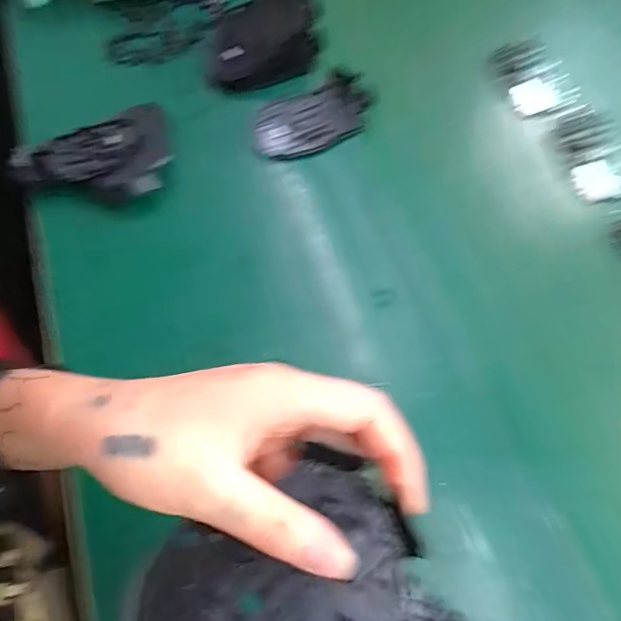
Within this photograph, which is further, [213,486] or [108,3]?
[108,3]

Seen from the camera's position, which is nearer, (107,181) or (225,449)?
(225,449)

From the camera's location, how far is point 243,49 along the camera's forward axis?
1.485 feet

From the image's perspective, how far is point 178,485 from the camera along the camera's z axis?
6.37 inches

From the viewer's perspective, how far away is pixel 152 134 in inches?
16.26

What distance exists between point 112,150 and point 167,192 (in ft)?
0.227

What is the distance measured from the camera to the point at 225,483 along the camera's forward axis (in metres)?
0.162

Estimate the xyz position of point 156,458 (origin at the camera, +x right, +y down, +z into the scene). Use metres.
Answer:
(-0.058, 0.054, 0.163)

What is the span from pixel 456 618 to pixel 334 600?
0.155m

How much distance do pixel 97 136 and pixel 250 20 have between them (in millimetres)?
185

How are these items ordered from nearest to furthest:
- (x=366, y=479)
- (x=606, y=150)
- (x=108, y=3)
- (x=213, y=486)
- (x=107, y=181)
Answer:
(x=213, y=486)
(x=366, y=479)
(x=107, y=181)
(x=606, y=150)
(x=108, y=3)

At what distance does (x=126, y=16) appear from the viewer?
505mm

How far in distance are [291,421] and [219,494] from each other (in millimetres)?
38

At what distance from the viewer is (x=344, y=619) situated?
169 mm

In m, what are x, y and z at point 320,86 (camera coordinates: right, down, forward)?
(0.004, -0.211, 0.455)

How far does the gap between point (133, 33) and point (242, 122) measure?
0.585ft

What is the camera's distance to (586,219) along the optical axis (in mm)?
429

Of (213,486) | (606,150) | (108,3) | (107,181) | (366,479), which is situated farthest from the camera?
(108,3)

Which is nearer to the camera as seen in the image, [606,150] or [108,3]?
[606,150]

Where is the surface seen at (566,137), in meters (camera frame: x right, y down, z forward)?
(0.227, -0.156, 0.460)

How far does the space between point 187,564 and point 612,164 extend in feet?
1.513

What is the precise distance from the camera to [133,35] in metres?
0.490

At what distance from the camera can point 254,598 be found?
0.166m
